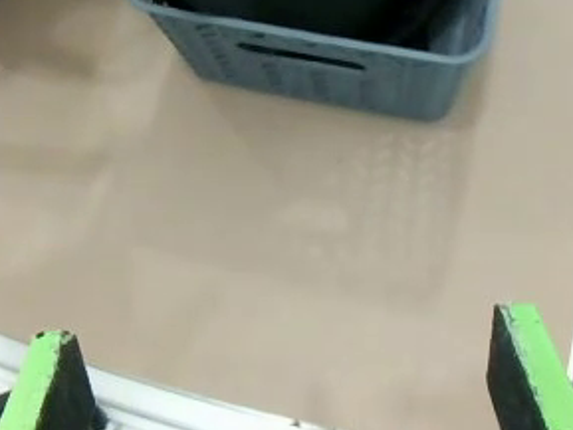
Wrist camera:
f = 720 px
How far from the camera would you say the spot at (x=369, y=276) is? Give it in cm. 48.7
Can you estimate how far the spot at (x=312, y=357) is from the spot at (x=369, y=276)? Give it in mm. 67
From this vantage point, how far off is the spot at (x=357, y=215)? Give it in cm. 49.6
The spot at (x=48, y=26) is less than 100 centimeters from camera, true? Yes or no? Yes
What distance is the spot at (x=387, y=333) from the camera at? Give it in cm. 47.8
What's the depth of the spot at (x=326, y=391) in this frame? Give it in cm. 47.5
